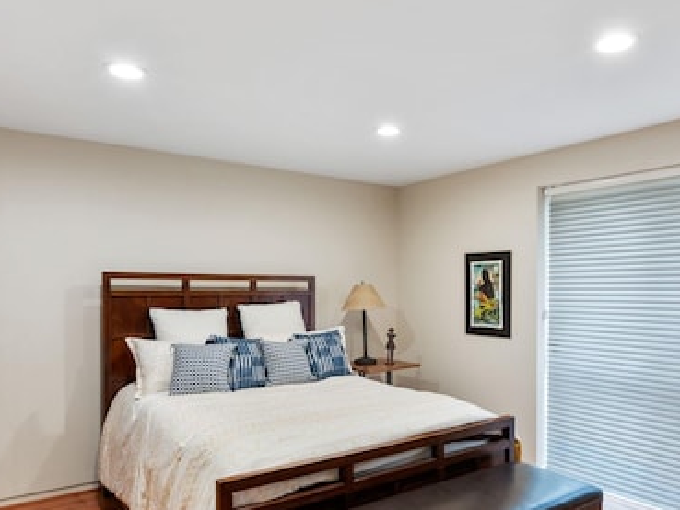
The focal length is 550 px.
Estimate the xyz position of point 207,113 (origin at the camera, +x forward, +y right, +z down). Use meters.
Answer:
(3.24, -0.73, -0.79)

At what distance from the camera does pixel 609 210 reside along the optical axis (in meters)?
3.59

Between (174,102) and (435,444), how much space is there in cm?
222

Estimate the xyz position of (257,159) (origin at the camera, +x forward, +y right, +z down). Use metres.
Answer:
(4.34, -0.61, -0.73)

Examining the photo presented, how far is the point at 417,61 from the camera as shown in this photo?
8.04 ft

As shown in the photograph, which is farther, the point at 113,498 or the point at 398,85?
the point at 113,498

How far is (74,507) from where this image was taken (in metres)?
3.53

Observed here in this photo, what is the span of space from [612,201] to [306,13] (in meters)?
2.52

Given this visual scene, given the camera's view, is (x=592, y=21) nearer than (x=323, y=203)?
Yes

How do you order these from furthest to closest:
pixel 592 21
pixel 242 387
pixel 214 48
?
pixel 242 387, pixel 214 48, pixel 592 21

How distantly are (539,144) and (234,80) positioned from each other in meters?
2.10

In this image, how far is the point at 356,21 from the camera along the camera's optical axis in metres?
2.10

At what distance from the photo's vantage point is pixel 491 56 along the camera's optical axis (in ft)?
7.74

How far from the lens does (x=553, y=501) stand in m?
2.14

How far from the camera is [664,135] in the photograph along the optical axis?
3160 millimetres

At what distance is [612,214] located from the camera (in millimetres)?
3565

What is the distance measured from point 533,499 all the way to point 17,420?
313 cm

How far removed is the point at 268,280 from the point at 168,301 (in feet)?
2.68

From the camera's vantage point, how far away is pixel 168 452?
8.29 feet

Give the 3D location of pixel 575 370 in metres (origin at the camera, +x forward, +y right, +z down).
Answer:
(3.77, 1.71, 0.84)

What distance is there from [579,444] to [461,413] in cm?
153

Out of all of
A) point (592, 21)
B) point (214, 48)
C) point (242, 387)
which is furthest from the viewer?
point (242, 387)

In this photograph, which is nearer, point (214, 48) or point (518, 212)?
point (214, 48)
